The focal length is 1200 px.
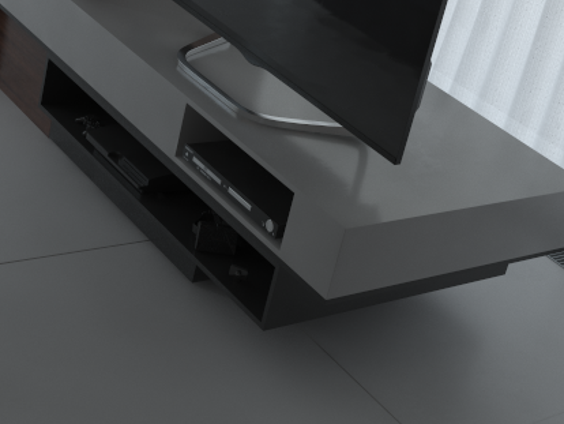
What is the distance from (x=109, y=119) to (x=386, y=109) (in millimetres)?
1240

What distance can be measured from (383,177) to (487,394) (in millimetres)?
651

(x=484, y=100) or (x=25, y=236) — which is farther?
(x=484, y=100)

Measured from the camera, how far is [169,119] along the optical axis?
3.21 metres

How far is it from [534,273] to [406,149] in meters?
0.88

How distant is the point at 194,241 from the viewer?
3.25 m

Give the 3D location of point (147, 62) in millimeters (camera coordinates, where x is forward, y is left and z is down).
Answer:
(3283, 362, -407)

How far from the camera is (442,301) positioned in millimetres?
3519

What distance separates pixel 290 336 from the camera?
10.5 feet

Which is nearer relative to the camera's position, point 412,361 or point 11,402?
point 11,402

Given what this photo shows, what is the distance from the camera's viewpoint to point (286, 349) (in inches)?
124

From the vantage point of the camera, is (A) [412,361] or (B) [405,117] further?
(A) [412,361]

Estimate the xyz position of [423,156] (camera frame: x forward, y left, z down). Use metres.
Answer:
(3.14, -0.37, -0.15)

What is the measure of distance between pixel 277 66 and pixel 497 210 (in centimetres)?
69

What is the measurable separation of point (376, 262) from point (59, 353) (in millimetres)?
774

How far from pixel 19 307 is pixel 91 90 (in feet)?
2.45

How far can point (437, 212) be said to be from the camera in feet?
9.39

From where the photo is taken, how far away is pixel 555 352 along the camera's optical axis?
11.2 feet

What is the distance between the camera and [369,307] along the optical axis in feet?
11.2

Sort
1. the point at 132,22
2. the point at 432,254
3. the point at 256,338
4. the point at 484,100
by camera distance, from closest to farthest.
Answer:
1. the point at 432,254
2. the point at 256,338
3. the point at 132,22
4. the point at 484,100

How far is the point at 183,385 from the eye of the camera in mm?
2925

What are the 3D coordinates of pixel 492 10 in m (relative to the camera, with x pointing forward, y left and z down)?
(4.31, -0.77, -0.73)

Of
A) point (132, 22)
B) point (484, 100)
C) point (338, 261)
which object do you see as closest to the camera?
point (338, 261)
